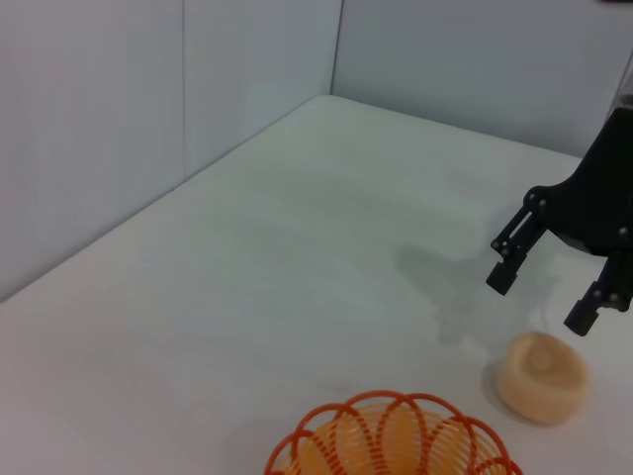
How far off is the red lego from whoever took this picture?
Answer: I can't see the red lego here.
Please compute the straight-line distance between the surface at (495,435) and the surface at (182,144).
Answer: about 404 mm
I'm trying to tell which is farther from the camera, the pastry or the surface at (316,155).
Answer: the surface at (316,155)
